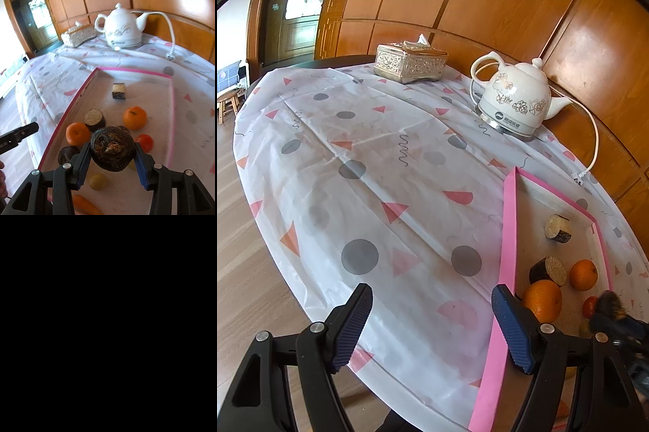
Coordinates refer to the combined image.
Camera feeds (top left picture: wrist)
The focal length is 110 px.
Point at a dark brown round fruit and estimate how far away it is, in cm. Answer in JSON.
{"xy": [112, 149], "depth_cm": 9.5}
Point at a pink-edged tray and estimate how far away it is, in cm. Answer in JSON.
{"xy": [172, 101], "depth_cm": 17.8}
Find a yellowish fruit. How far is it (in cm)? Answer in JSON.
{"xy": [98, 180], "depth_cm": 12.9}
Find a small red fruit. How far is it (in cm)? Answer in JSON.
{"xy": [144, 142], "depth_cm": 14.7}
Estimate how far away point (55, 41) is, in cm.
292.4
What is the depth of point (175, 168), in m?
0.14
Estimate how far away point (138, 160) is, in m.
0.09
